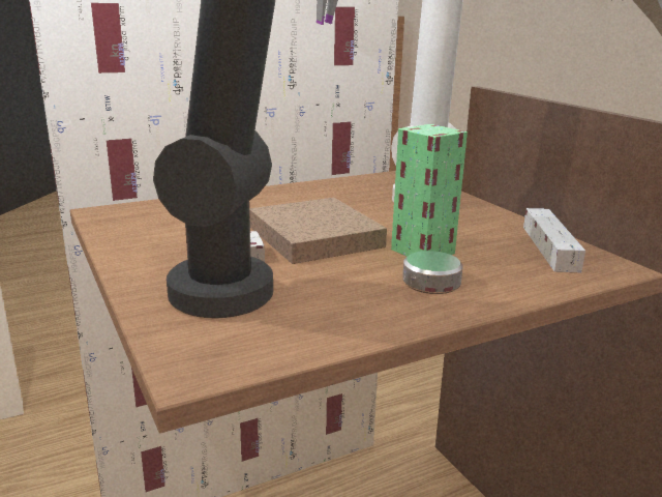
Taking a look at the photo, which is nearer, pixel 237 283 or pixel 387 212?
pixel 237 283

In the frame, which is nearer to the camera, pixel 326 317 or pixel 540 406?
pixel 326 317

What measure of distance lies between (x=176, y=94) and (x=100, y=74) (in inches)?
6.06

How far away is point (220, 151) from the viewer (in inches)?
28.96

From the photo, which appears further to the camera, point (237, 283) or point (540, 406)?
point (540, 406)

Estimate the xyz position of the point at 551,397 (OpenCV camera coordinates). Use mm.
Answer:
(518, 348, 1480)

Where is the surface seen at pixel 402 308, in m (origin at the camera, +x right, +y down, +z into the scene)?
(0.097, 0.080, 0.849)

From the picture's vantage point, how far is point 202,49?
28.26 inches

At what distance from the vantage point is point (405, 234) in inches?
39.69

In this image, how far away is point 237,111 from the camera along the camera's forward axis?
740 mm

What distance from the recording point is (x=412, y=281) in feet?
2.939

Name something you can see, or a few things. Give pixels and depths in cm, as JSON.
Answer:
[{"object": "can", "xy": [432, 272], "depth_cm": 87.7}, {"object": "box", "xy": [553, 241], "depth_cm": 98.8}]

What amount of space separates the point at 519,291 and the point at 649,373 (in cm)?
51.4

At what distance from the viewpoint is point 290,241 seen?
0.973 m

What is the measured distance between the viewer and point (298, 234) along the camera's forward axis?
100.3 centimetres

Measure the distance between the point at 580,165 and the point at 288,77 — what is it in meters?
0.662

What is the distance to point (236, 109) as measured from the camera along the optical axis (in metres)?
0.738

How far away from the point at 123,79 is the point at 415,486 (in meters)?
1.328
